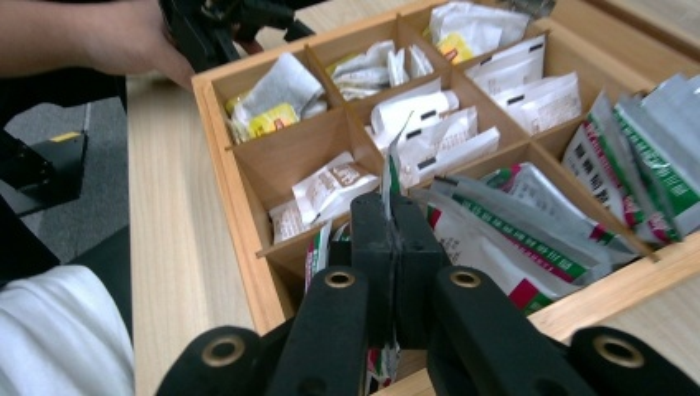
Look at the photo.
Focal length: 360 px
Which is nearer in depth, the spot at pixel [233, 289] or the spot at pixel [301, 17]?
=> The spot at pixel [233, 289]
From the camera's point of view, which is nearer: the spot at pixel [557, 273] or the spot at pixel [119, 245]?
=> The spot at pixel [557, 273]
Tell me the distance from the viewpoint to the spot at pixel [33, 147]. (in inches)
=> 48.1 in
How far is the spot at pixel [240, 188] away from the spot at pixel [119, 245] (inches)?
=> 9.0 in
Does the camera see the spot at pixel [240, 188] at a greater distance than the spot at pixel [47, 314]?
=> No
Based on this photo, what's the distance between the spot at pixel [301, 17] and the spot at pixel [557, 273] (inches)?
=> 15.3 in
